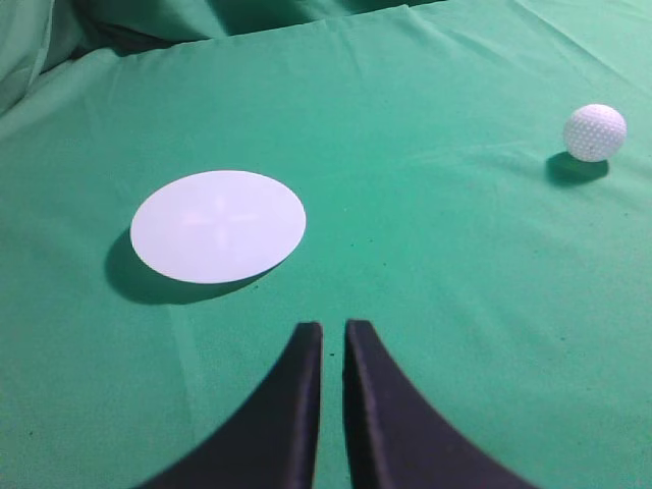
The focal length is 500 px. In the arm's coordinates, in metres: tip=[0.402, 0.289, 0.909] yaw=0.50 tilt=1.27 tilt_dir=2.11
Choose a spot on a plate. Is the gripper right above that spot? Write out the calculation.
Plate: at (219, 225)
Going straight down, the gripper lands: below the image
Gap right in the image ≈ -0.090 m
Gap up in the image ≈ 0.195 m
Image right, in the arm's axes = (cos(yaw), sin(yaw)) = (cos(0.50), sin(0.50)) = (0.878, 0.479)
Image up, in the arm's axes = (-sin(yaw), cos(yaw)) = (-0.479, 0.878)
Move = gap right × image right + gap up × image up = -0.090 × (0.878, 0.479) + 0.195 × (-0.479, 0.878) = (-0.172, 0.128) m
Goal = tip + move = (0.402, 0.289) + (-0.172, 0.128) = (0.230, 0.417) m
Distance to move = √((-0.172)² + 0.128²) = 0.214 m
Lined up (within 0.02 m)? 0.214 ≥ 0.02, so no
